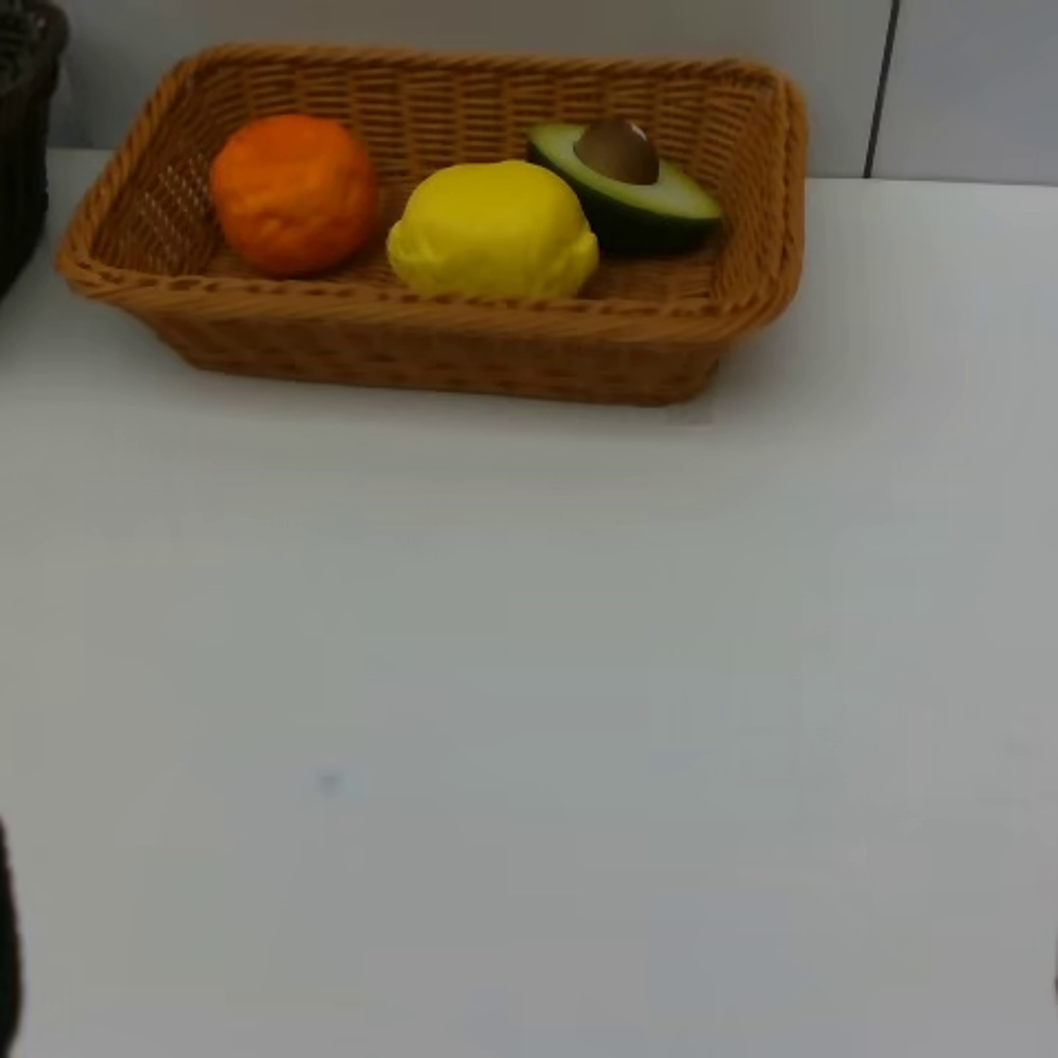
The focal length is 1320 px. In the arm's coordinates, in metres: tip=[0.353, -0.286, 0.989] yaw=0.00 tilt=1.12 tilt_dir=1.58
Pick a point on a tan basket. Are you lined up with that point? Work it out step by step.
Tan basket: pixel (444, 351)
Where the gripper would land, going straight down: below the image
Gap right in the image ≈ -0.032 m
Gap up in the image ≈ 0.354 m
Image right, in the arm's axes = (cos(yaw), sin(yaw)) = (cos(0.00), sin(0.00)) = (1.000, 0.000)
Image up, in the arm's axes = (-sin(yaw), cos(yaw)) = (0.000, 1.000)
Move = gap right × image right + gap up × image up = -0.032 × (1.000, 0.000) + 0.354 × (0.000, 1.000) = (-0.032, 0.354) m
Target = tip + move = (0.353, -0.286) + (-0.032, 0.354) = (0.321, 0.068) m
Distance to move = √((-0.032)² + 0.354²) = 0.355 m
Lined up (within 0.02 m)? 0.355 ≥ 0.02, so no
